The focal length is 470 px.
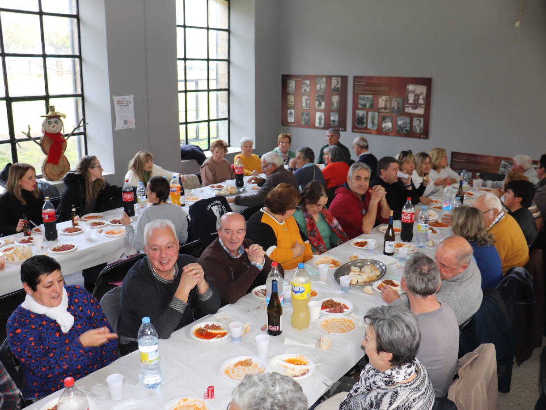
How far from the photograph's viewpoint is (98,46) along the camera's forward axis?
23.7ft

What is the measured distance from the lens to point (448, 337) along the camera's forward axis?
2549mm

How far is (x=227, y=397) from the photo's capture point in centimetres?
219

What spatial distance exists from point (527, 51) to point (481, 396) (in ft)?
22.1

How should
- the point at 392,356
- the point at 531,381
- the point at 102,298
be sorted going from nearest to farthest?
the point at 392,356 → the point at 102,298 → the point at 531,381

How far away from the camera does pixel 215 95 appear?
394 inches

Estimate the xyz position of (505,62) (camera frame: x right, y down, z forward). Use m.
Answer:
(3.73, -2.28, 7.57)

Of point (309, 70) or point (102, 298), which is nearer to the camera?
point (102, 298)

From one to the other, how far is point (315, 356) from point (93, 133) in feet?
20.8

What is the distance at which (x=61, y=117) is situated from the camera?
685cm

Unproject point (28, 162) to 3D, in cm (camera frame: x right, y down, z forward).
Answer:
(-363, -63, 703)

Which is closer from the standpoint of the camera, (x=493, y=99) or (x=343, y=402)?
(x=343, y=402)

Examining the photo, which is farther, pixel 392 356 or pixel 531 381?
pixel 531 381

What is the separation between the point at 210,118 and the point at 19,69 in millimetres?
3934

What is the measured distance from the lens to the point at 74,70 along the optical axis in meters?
7.45

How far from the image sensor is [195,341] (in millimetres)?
2676

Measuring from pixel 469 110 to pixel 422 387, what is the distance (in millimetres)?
6919

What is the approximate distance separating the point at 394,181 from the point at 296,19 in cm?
566

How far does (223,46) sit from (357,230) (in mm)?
6456

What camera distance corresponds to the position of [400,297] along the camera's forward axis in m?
3.17

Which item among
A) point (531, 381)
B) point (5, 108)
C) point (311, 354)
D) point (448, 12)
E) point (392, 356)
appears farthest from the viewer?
point (448, 12)

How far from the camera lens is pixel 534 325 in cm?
397

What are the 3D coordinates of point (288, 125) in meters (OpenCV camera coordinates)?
(0.34, -1.76, 10.45)
